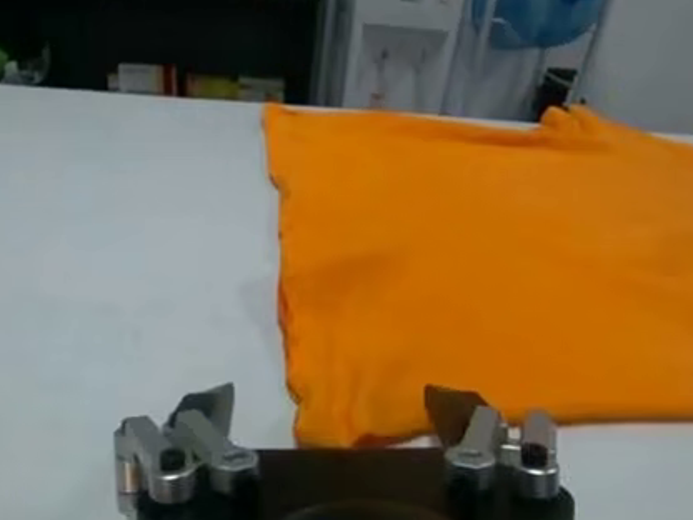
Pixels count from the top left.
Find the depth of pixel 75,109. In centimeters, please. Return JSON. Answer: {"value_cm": 51.0}
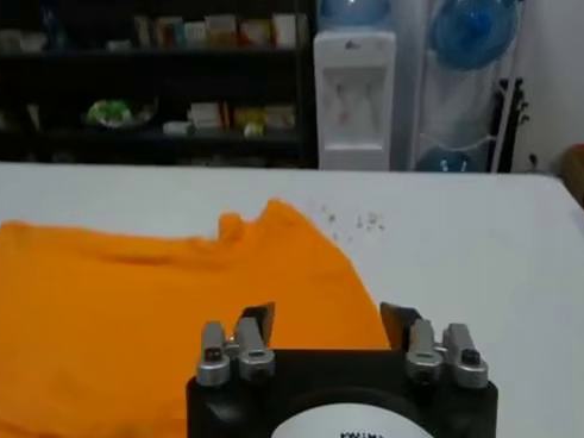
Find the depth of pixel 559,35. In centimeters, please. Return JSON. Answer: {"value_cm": 156.1}
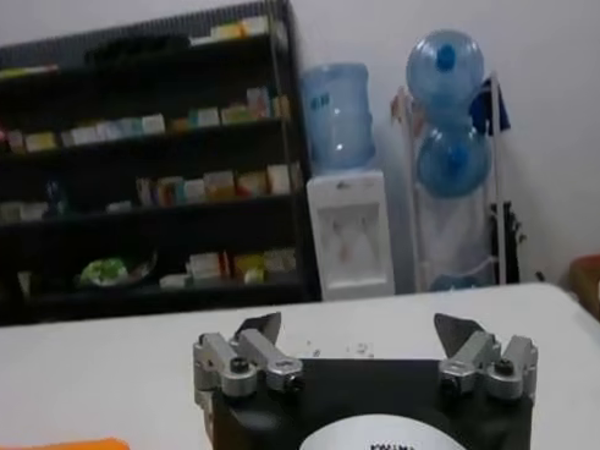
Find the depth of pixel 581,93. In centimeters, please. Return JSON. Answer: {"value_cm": 159.0}
